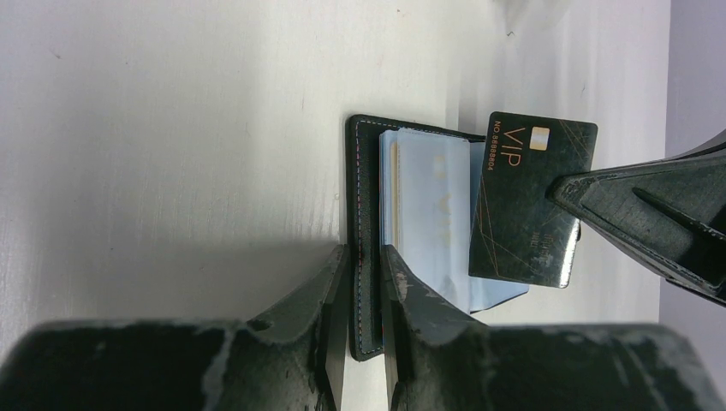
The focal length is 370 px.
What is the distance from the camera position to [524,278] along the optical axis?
0.191 meters

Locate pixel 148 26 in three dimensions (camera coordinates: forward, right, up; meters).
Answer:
(0.105, -0.063, 0.051)

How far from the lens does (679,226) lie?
0.576 ft

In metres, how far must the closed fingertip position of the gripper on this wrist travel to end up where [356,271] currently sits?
0.009

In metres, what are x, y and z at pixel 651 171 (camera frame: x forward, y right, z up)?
(0.175, 0.135, 0.017)

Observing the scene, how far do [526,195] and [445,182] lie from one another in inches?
1.70

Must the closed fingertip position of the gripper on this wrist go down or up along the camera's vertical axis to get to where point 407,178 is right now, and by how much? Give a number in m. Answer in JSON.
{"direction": "up", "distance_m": 0.031}

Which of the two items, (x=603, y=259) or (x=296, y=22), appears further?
(x=603, y=259)

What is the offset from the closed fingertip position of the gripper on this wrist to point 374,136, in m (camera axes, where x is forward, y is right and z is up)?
(0.008, 0.004, 0.048)

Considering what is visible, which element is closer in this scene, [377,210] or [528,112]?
[377,210]

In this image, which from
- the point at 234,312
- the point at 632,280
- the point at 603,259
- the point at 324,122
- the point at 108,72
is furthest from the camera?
the point at 632,280

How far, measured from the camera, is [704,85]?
1.981ft

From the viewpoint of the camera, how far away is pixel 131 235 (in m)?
0.103

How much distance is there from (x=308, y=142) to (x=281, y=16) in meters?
0.046

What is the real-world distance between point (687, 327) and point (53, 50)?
843 mm

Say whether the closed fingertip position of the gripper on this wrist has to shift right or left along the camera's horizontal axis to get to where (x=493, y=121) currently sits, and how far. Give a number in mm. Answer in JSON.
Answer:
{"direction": "right", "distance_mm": 65}

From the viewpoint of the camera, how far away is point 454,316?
0.260 feet

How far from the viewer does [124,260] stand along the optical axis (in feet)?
0.333

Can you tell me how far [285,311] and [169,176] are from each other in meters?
0.058

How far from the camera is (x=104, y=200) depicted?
3.87 inches

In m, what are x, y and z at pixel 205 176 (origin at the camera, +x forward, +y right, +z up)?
(0.116, -0.051, 0.009)

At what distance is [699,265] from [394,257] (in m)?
0.152

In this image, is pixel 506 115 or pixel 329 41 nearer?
pixel 329 41

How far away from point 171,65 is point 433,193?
11.7 cm

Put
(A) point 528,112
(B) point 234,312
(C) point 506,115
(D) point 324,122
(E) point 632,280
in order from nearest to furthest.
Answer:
1. (B) point 234,312
2. (D) point 324,122
3. (C) point 506,115
4. (A) point 528,112
5. (E) point 632,280

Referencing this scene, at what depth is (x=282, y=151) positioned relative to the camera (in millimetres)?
134

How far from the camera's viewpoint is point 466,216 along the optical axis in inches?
7.59
